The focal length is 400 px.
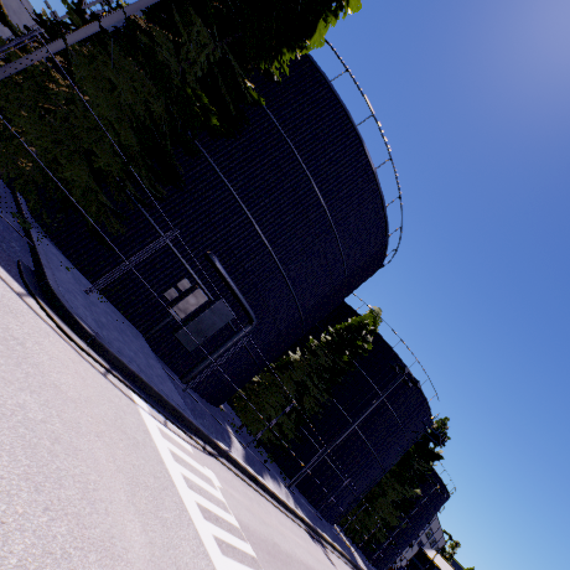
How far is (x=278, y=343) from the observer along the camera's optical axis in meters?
20.1

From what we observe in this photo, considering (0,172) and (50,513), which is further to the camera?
(0,172)

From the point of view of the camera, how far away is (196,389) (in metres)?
17.6

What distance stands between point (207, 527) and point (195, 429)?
15.0 feet

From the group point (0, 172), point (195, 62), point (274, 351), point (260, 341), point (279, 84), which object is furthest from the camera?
point (274, 351)

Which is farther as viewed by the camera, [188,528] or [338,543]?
[338,543]

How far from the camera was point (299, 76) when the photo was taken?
54.0 feet

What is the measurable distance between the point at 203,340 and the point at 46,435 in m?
11.7

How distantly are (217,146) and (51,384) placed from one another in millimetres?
11873

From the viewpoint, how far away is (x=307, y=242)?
1740cm

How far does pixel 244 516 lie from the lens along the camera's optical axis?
941 centimetres

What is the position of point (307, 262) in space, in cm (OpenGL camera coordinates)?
(108, 103, -1782)

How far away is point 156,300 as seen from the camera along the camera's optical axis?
1500 cm

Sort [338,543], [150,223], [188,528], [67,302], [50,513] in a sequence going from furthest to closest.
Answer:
[338,543]
[150,223]
[67,302]
[188,528]
[50,513]

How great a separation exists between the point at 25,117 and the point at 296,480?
69.6 ft

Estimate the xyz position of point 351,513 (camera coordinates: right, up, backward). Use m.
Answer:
(6.72, -22.90, -38.74)

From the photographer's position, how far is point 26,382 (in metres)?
4.99

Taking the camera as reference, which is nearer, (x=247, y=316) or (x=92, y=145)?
(x=92, y=145)

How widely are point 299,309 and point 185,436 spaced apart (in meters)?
9.88

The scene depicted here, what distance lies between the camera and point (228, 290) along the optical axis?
1620cm

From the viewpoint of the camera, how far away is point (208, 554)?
19.1 feet

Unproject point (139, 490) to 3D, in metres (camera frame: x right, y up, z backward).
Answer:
(-1.95, -2.77, -5.43)

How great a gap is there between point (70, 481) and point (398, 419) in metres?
30.2
